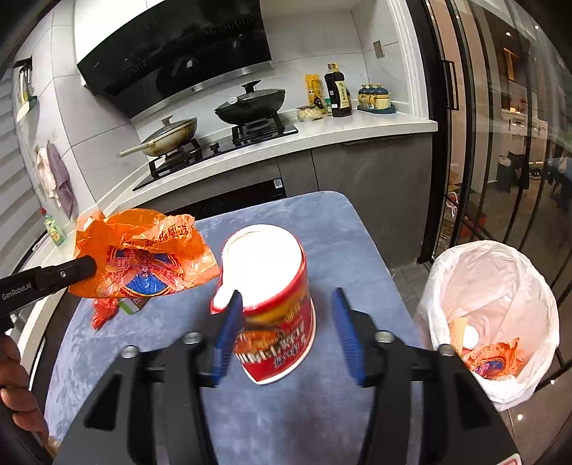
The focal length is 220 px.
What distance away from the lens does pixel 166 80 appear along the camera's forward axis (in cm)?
81.5

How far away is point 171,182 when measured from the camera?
2.298 feet

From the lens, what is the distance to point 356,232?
13.75 inches

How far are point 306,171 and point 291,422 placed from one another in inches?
28.13

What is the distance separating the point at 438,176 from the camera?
0.774 meters

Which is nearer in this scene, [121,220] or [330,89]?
[121,220]

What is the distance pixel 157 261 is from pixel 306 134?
666 millimetres

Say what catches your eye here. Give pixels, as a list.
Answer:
- red-and-white instant noodle cup (275,322)
- white bag (501,279)

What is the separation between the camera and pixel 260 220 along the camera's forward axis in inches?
17.47

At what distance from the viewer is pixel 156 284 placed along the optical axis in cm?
18.1

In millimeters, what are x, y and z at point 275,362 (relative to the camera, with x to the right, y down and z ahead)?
(-11, 108, 176)

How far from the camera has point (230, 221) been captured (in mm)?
469

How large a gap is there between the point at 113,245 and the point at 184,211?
69.4cm

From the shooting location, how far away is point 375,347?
0.072 m

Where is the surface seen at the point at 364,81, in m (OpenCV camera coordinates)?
(0.444, -0.921, 0.987)

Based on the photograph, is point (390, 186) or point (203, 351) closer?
point (203, 351)

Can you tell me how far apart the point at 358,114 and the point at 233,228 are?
33.18 inches

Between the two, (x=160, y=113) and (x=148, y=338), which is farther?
(x=160, y=113)
